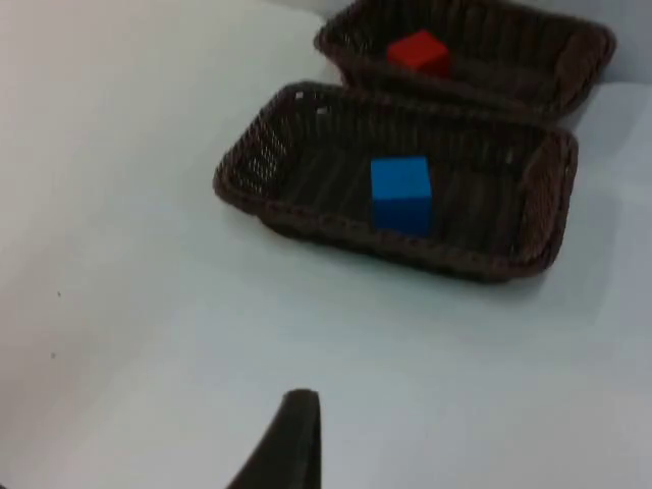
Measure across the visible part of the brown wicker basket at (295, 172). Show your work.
Real span: about 29.4 cm
Opposite edges: (234, 146), (567, 212)
Span in pixels = sqrt((567 - 234)^2 + (212 - 146)^2) = 339 px
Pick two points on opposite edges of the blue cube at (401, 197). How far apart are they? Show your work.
Real span: about 4.9 cm
Opposite edges: (372, 199), (431, 196)
Span in pixels = sqrt((431 - 372)^2 + (199 - 196)^2) = 59 px
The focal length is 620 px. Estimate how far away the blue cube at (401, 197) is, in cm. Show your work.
Distance from the camera = focal length * real span / span in pixels = 620 * 4.9 / 59 = 51.5 cm
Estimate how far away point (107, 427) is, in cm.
45.4
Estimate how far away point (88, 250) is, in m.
0.578
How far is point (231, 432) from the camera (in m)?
0.447
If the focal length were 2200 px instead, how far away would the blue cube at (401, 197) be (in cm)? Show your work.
Distance from the camera = focal length * real span / span in pixels = 2200 * 4.9 / 59 = 182.7 cm
